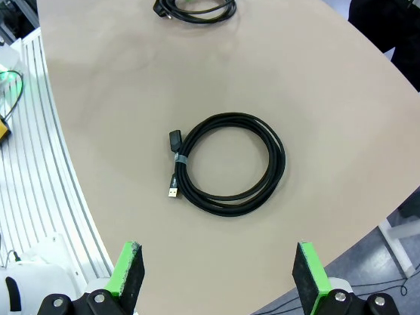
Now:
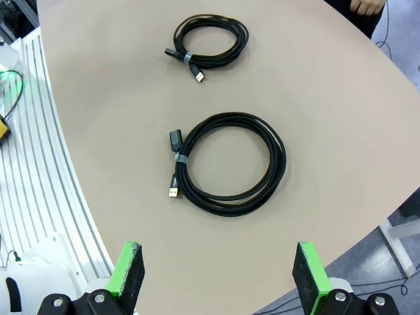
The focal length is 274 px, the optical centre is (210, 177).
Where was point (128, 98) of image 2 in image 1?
[127, 99]
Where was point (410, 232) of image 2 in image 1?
[410, 232]
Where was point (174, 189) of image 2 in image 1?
[174, 190]
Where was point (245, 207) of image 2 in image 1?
[244, 207]
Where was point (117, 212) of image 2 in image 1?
[117, 212]
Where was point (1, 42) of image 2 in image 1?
[2, 43]
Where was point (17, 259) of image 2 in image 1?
[17, 259]
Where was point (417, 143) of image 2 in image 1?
[416, 143]
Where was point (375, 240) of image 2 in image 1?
[374, 241]
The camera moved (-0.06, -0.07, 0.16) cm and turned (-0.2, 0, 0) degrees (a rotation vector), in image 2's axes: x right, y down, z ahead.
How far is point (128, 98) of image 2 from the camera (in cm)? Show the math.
Same point in image 1: (127, 99)
Lens distortion: too large to triangulate
Estimated depth ≈ 44.3 cm
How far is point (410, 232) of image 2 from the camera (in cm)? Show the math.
Same point in image 1: (410, 232)
Lens distortion: too large to triangulate
Estimated depth ≈ 88.7 cm
